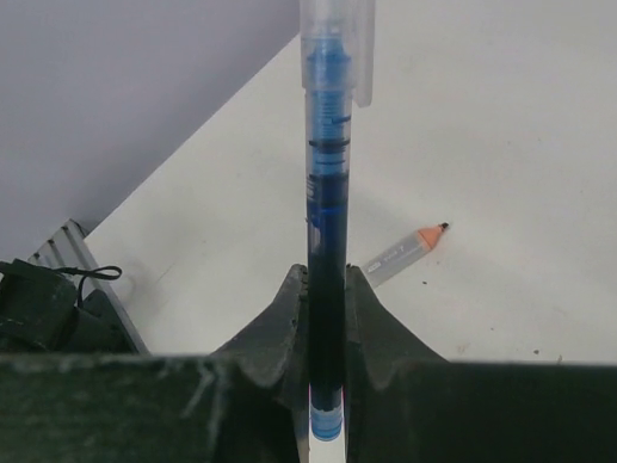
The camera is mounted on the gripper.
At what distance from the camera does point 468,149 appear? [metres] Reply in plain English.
Point 468,149 has a depth from the camera of 0.459 metres.
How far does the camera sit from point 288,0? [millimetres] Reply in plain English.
From where the picture was taken, point 288,0 is about 820 millimetres away.
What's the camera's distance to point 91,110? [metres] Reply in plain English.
Looking through the camera, point 91,110 is about 0.715 metres away.
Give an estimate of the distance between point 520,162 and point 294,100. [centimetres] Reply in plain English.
The vector from point 520,162 to point 294,100 has a length of 34.5 centimetres.
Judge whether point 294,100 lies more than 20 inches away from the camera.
Yep.
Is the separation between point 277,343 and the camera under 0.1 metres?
Yep.
